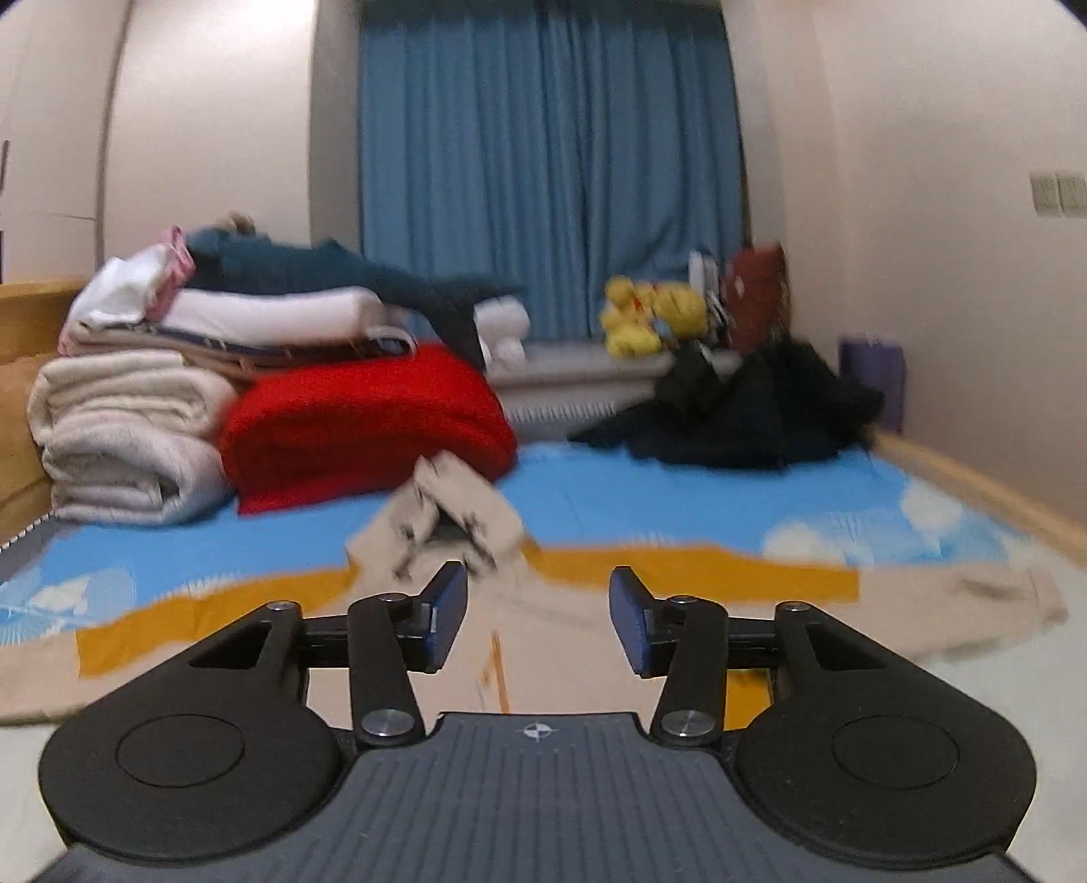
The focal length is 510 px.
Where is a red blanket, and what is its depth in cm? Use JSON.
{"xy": [323, 433], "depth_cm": 86.6}
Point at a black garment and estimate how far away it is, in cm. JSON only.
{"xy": [782, 409], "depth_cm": 99.4}
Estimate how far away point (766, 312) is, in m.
1.45
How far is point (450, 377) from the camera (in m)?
0.99
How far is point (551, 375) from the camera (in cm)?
144.8
